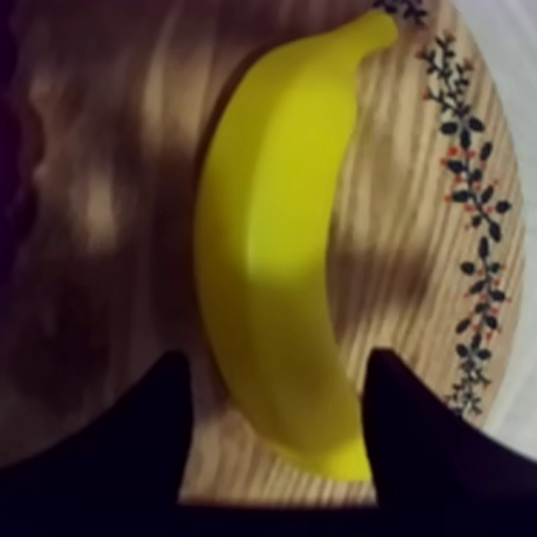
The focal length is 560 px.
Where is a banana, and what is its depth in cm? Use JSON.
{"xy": [276, 243], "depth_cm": 12.7}
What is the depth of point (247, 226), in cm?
12.5
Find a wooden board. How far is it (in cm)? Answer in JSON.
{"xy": [112, 214], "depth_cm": 13.9}
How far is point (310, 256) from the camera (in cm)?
13.3
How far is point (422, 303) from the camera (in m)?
0.191
